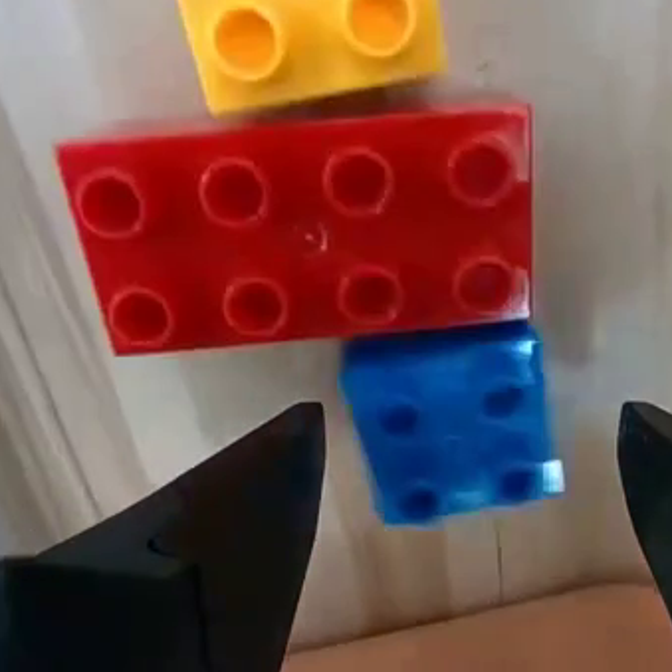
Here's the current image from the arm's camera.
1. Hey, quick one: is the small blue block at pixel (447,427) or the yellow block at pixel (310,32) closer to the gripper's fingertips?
the small blue block
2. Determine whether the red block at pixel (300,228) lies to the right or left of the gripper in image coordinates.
left
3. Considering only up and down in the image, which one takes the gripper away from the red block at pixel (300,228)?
down
